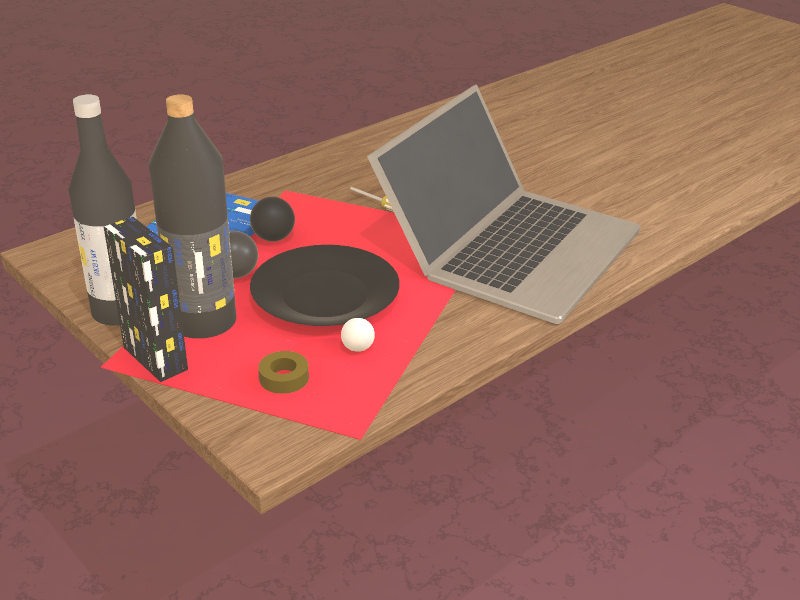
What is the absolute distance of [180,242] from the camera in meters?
1.23

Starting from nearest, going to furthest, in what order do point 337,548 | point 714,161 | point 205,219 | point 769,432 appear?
1. point 205,219
2. point 714,161
3. point 337,548
4. point 769,432

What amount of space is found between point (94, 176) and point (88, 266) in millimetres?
128

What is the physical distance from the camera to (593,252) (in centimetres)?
148.8

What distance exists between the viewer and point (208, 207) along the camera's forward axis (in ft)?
4.00

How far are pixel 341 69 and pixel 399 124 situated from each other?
2.19 metres

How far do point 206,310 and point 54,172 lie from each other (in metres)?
2.14

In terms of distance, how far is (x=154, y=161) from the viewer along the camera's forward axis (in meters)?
1.20

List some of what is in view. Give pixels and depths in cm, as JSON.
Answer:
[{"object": "box", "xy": [147, 297], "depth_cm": 116.9}]

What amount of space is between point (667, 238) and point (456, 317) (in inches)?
15.73

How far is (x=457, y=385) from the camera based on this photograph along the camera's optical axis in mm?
1249

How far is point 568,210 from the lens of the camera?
1.59 meters

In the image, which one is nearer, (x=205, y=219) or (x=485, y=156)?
(x=205, y=219)

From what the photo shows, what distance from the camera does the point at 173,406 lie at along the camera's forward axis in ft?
3.95

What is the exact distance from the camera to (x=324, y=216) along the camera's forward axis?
1588 millimetres

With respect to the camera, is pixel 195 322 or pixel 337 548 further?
pixel 337 548

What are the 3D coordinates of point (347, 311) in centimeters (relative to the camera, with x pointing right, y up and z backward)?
(-7.1, -1.5, -136.4)

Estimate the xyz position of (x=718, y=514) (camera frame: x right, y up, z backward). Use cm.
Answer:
(63.7, -42.9, -202.8)
